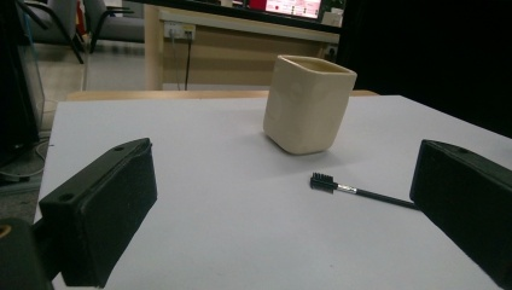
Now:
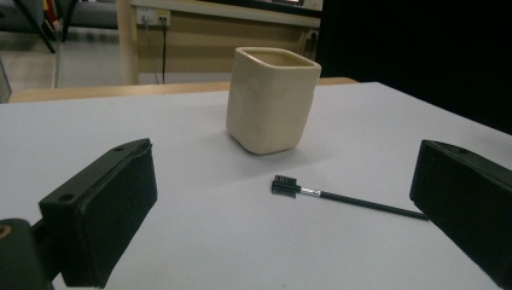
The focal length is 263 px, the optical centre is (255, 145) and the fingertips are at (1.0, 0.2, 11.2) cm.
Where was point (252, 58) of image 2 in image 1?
[295, 64]
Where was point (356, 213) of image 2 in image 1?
[390, 210]
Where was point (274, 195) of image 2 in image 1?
[313, 190]
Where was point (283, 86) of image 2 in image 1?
[322, 90]
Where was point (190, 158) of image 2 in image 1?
[231, 155]
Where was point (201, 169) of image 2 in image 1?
[243, 165]
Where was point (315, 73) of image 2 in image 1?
[352, 79]
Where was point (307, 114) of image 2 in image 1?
[342, 117]
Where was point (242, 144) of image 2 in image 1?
[279, 144]
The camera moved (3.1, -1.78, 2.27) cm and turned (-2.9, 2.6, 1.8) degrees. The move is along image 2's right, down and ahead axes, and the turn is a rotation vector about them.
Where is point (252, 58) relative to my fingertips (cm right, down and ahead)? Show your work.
In image 1: (295, 64)
Lens distortion: small
Corrected for the turn = (295, 64) rotated by (2.9, -2.6, -1.8) degrees = (281, 49)
Shift in x = 281 - 252 = 29 px
Pixels from centre = 281 - 255 = 26 px
Depth = (focal length · move right - pixels from centre · move ahead) / shift = (263 · 3.1 - 26 · 2.27) / 29 = (815.3 - 59.02) / 29 = 756.28 / 29 = 26.1 cm
Right of the camera = (x - centre x) · depth / focal length = (252 - 255) · 26.1 / 263 = -0.3 cm
Down from the camera = (y - centre y) · depth / focal length = (58 - 145) · 26.1 / 263 = -8.6 cm
Offset = (right, down, depth) - fingertips = (-0.3, -8.6, 26.1) - (1.0, 0.2, 11.2) = (-1.3, -8.8, 14.9) cm
Would closing now pinch that exact spot? no
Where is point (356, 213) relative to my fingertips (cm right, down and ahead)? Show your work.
In image 1: (390, 210)
Lens distortion: small
Corrected for the turn = (390, 210) rotated by (2.9, -2.6, -1.8) degrees = (376, 191)
Shift in y = 191 - 213 = -22 px
Pixels from centre = 191 - 145 = 46 px
Depth = (focal length · move down - pixels from centre · move ahead) / shift = (263 · (-1.78) - 46 · 2.27) / (-22) = (-468.14 - 104.42) / (-22) = -572.56 / (-22) = 26.0 cm
Right of the camera = (x - centre x) · depth / focal length = (356 - 255) · 26.0 / 263 = 10.0 cm
Down from the camera = (y - centre y) · depth / focal length = (213 - 145) · 26.0 / 263 = 6.7 cm
Offset = (right, down, depth) - fingertips = (10.0, 6.7, 26.0) - (1.0, 0.2, 11.2) = (9.0, 6.5, 14.8) cm
Would closing now pinch that exact spot? no
